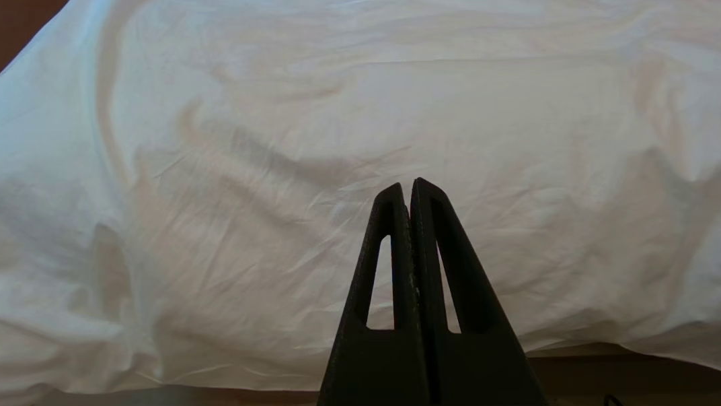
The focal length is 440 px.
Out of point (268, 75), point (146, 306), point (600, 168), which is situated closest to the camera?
point (600, 168)

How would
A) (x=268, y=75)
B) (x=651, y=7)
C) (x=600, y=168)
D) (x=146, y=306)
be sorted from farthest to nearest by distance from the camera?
1. (x=651, y=7)
2. (x=268, y=75)
3. (x=146, y=306)
4. (x=600, y=168)

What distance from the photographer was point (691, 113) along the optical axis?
34.5 cm

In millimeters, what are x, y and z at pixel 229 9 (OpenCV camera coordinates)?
(-153, -226, 525)

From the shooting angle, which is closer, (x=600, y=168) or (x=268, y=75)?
(x=600, y=168)

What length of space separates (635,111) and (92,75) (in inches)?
18.42

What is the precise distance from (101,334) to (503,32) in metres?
0.474

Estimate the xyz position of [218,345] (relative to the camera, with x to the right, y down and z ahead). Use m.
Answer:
(-0.122, 0.122, 0.375)

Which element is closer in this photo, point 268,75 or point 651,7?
point 268,75

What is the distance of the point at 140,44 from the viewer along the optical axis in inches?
17.64

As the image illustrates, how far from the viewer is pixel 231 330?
0.362 m

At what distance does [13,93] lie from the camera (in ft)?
1.392

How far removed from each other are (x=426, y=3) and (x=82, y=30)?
37.2cm

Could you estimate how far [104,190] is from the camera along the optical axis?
0.358m

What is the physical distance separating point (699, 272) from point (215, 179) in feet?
1.290

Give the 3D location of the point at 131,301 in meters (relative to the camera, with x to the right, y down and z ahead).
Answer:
(-0.199, 0.086, 0.384)

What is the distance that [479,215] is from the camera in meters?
0.334

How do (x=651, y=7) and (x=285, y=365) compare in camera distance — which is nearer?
(x=285, y=365)

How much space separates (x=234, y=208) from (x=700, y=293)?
0.379 meters

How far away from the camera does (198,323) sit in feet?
1.188

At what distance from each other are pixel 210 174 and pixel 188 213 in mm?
36

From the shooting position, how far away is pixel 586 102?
35.0 cm

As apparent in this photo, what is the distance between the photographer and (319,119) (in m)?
0.370
